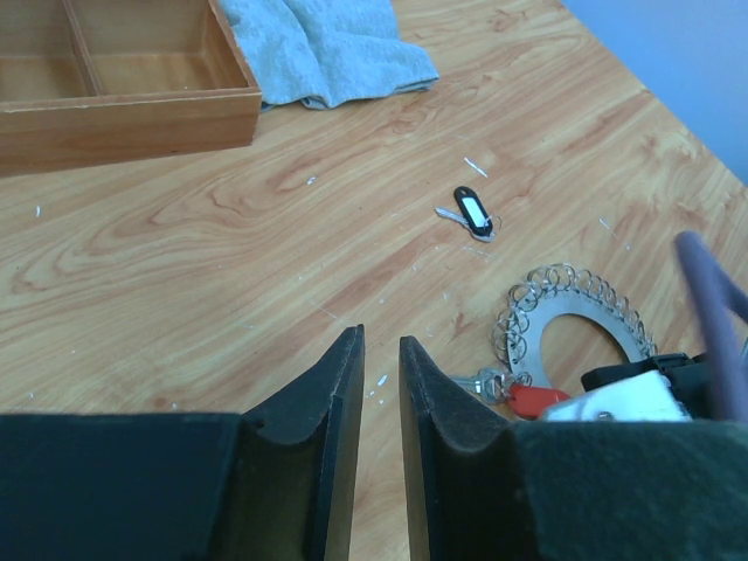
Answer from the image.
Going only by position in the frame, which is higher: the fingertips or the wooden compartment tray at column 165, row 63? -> The wooden compartment tray at column 165, row 63
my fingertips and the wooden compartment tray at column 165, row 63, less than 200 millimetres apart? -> No
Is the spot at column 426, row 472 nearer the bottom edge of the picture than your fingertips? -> Yes
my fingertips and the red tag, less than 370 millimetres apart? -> Yes
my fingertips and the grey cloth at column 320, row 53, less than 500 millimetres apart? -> Yes
